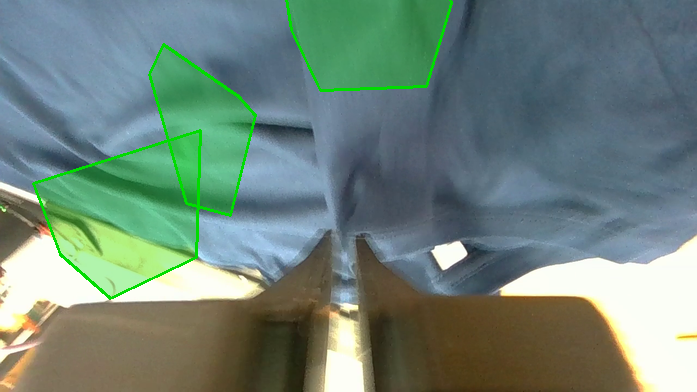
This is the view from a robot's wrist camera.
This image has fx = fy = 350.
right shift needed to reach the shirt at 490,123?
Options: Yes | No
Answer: Yes
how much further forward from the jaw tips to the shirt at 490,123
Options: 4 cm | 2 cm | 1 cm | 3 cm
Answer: 4 cm
